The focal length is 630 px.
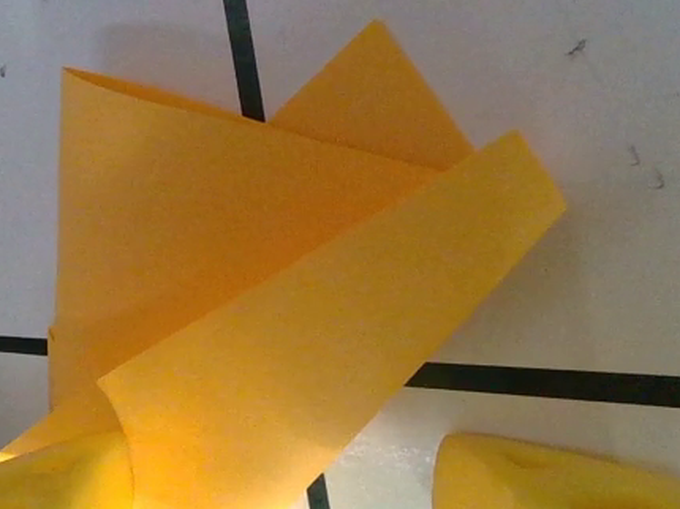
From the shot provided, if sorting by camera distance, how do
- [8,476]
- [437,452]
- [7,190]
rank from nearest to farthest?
[8,476] < [437,452] < [7,190]

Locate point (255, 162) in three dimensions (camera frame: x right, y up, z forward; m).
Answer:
(-0.012, 0.013, 0.088)

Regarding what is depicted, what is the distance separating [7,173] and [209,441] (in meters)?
0.072

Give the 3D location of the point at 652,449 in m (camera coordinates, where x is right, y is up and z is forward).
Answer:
(0.038, -0.024, 0.080)

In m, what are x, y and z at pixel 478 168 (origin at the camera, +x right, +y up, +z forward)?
(0.016, 0.010, 0.077)

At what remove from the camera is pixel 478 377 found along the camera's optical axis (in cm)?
8.8

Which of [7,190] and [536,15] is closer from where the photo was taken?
[536,15]

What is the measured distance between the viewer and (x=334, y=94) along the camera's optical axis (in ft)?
0.280

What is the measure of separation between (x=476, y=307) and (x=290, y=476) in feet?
0.119

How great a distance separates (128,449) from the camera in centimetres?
9.1

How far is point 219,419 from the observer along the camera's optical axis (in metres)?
0.087

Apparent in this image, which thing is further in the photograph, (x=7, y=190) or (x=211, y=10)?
(x=7, y=190)

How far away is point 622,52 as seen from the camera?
0.070 metres

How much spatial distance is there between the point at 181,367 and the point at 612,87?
0.209 ft

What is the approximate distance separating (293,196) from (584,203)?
0.037 metres

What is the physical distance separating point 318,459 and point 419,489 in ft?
0.058

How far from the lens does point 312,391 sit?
8.5 cm

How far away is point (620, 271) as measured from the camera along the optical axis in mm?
77

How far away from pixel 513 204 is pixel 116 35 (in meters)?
0.069

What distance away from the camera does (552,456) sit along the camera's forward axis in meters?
0.082

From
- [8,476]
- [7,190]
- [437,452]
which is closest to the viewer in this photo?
[8,476]

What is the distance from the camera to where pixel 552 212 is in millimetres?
77

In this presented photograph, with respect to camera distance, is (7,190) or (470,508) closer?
(470,508)
